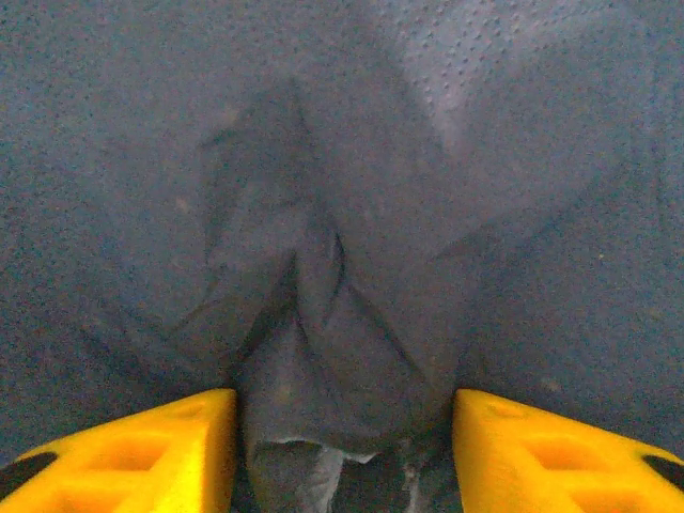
Not the pixel distance, the real one: how far is the surface at [148, 219] from the surface at [245, 141]? Measure in centimeters. Round it.
About 2 cm, straight-line.
distance camera the surface at [259, 337]
Measure in centimeters. Round it.
The camera is 9 cm from the surface at [259, 337].
Checking: how far is the surface at [149, 377] from my camera right now? Measure in centimeters. Round it.
Looks like 9 cm.
I'd like the distance from the camera to the surface at [537, 99]. Measure in centimeters. Round it.
7 cm or so.
Would the surface at [604, 146] be more than 3 cm from the camera in this shot? Reply YES or NO.
YES.
I need the actual distance from the surface at [11, 246] to the surface at [149, 377], not the on-screen one. Measure in centimeters. Round it.
It's about 4 cm.
How far does the camera sit from the surface at [148, 219]? Measure in centimeters. Round it.
It's about 8 cm away.
depth from camera for the surface at [245, 141]
Measure in centimeters. Round it.
It's 8 cm away.
